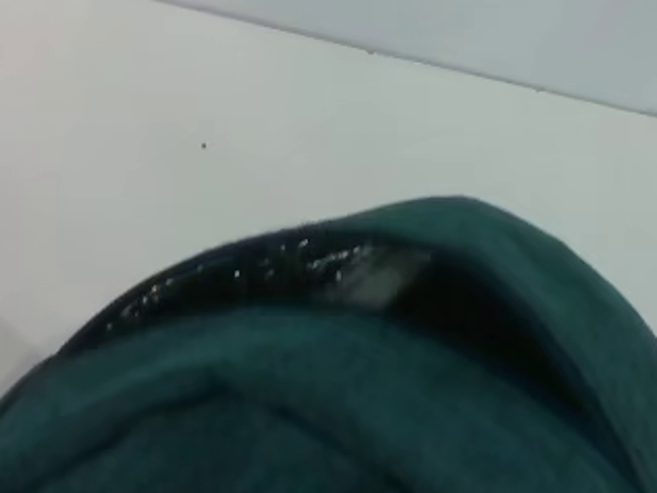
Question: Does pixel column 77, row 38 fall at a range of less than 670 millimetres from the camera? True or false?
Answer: true

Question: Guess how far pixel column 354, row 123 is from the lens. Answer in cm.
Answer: 56.0 centimetres

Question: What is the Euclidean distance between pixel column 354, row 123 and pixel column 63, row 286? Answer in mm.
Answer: 190 millimetres

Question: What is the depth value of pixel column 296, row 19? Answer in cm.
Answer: 55.0 centimetres

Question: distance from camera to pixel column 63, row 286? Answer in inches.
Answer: 16.1 inches

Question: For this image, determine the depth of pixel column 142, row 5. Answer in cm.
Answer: 50.2 centimetres

